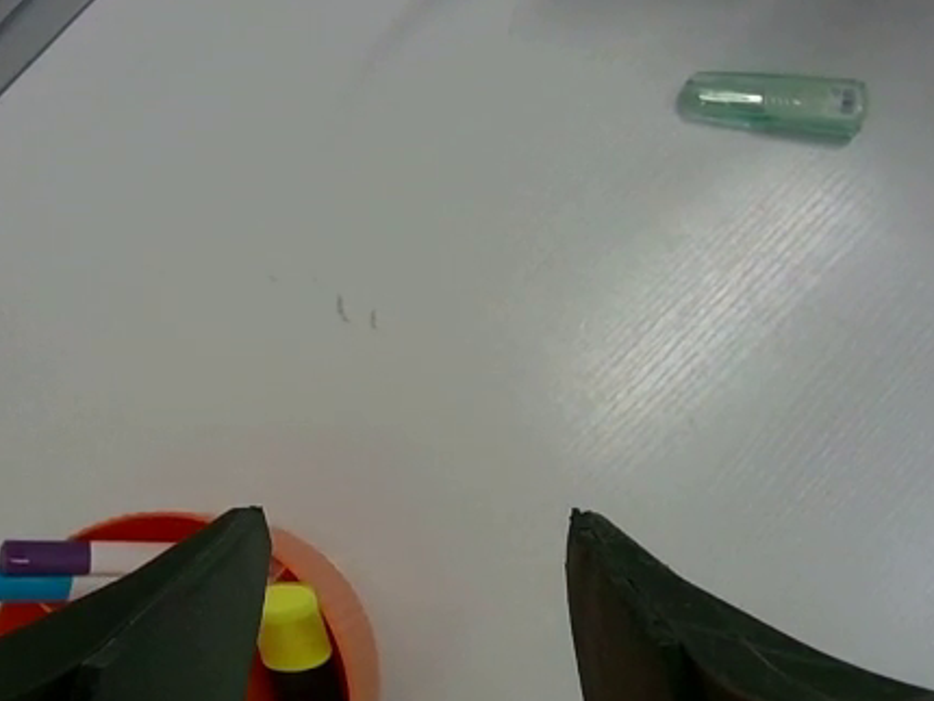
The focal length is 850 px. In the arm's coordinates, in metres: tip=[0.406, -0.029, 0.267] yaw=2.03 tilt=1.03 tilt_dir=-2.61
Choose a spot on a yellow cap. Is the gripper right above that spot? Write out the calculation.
Yellow cap: at (296, 643)
Going straight down, the gripper lands at: (502, 549)
Offset right in the image ≈ -0.068 m
Offset up in the image ≈ -0.033 m
Image right, in the arm's axes = (cos(yaw), sin(yaw)) = (cos(2.03), sin(2.03)) = (-0.443, 0.896)
Image up, in the arm's axes = (-sin(yaw), cos(yaw)) = (-0.896, -0.443)
Move = offset right × image right + offset up × image up = -0.068 × (-0.443, 0.896) + (-0.033) × (-0.896, -0.443) = (0.060, -0.046) m
Target = tip + move = (0.406, -0.029) + (0.060, -0.046) = (0.466, -0.075) m
Length of the move = √(0.060² + (-0.046)²) = 0.076 m
Lined up (within 0.02 m)? 0.076 ≥ 0.02, so no
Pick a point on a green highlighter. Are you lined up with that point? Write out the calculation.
Green highlighter: at (789, 105)
Going straight down, the gripper lands at: (502, 549)
Offset right in the image ≈ 0.142 m
Offset up in the image ≈ 0.208 m
Image right, in the arm's axes = (cos(yaw), sin(yaw)) = (cos(2.03), sin(2.03)) = (-0.443, 0.896)
Image up, in the arm's axes = (-sin(yaw), cos(yaw)) = (-0.896, -0.443)
Move = offset right × image right + offset up × image up = 0.142 × (-0.443, 0.896) + 0.208 × (-0.896, -0.443) = (-0.249, 0.035) m
Target = tip + move = (0.406, -0.029) + (-0.249, 0.035) = (0.157, 0.006) m
Length of the move = √((-0.249)² + 0.035²) = 0.251 m
Lined up (within 0.02 m)? 0.251 ≥ 0.02, so no
